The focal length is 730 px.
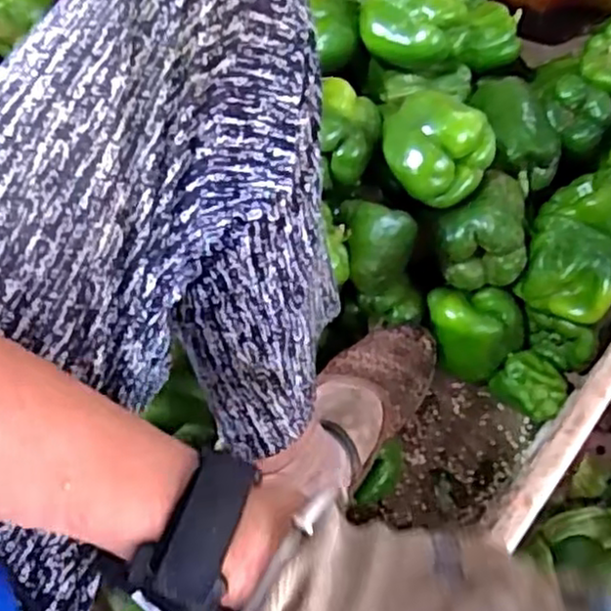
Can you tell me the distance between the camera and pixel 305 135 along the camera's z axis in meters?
0.42

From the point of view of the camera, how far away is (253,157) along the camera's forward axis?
15.24 inches

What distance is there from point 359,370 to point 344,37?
0.35m

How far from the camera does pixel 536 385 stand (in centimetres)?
69.1

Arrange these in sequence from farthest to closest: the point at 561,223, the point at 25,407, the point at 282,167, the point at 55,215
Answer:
the point at 561,223 > the point at 282,167 > the point at 55,215 > the point at 25,407

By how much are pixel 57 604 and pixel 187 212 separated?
0.19 m

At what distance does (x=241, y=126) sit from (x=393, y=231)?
0.28 metres

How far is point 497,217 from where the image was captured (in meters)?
0.63

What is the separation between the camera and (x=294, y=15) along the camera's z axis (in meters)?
0.38

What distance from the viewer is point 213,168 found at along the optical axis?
0.38 metres

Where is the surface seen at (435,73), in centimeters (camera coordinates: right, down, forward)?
(13.5, -24.0, 75.2)

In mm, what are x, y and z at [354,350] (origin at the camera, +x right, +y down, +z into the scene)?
(45, 41, 670)

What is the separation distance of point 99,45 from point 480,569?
283 millimetres

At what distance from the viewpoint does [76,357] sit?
1.134ft

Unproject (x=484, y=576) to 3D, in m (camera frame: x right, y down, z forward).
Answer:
(0.064, 0.097, 0.261)

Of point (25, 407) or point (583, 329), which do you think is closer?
point (25, 407)

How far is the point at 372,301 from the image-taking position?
0.69 meters

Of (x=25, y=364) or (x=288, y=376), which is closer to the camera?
(x=25, y=364)

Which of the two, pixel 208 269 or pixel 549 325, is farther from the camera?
pixel 549 325

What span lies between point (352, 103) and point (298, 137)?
0.30m

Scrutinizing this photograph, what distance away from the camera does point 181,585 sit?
0.26m

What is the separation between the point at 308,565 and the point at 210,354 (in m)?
0.23

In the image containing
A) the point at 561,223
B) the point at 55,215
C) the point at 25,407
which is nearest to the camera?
the point at 25,407
